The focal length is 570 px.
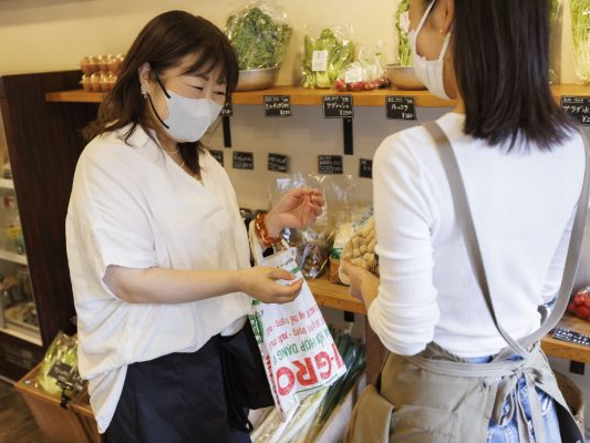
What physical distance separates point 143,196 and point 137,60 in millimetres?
326

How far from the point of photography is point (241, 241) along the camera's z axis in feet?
5.07

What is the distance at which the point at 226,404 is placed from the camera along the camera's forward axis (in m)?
1.60

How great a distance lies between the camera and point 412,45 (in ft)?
3.26

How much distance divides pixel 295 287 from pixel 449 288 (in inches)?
18.0

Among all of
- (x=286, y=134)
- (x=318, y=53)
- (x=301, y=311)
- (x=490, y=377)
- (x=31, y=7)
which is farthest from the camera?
(x=31, y=7)

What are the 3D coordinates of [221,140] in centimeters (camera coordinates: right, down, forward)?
(-34, -38, 263)

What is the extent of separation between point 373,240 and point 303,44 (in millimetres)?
1082

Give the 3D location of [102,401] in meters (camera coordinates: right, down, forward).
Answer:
(-0.49, 0.46, 1.45)

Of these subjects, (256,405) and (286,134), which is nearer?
(256,405)

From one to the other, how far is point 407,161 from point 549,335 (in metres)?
1.17

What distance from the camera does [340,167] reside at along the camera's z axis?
7.66 feet

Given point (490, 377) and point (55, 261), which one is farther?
point (55, 261)

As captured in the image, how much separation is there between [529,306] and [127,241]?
84 cm

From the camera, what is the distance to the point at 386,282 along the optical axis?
905 mm

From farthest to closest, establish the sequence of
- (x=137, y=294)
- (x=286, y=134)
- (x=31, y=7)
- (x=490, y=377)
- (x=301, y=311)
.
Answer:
(x=31, y=7) → (x=286, y=134) → (x=301, y=311) → (x=137, y=294) → (x=490, y=377)

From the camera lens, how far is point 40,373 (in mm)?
2550

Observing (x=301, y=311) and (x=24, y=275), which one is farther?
(x=24, y=275)

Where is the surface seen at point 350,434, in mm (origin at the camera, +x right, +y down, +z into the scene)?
(116, 448, 1199)

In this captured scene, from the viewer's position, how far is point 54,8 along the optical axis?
2.95 m

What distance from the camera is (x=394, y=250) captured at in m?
0.87

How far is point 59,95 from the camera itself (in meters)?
2.61

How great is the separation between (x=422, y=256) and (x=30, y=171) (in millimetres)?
2286
